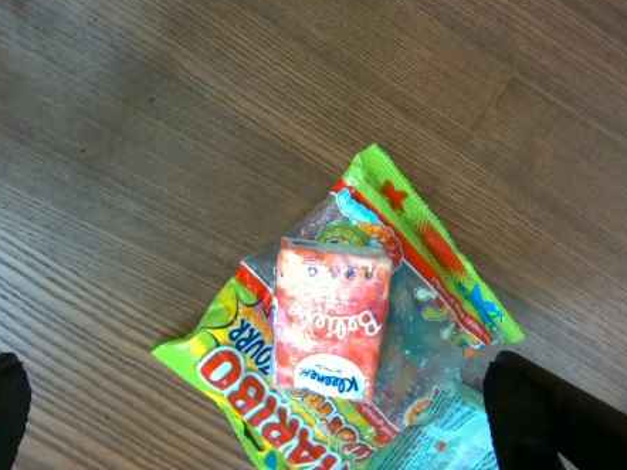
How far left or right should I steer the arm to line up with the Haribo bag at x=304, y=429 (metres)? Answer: Right: 0.025 m
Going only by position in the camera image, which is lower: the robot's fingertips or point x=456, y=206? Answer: The robot's fingertips
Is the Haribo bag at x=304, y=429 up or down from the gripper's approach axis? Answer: Down
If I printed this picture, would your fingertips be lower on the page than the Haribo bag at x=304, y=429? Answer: No
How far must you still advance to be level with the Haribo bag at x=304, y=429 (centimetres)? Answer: 10.2 cm
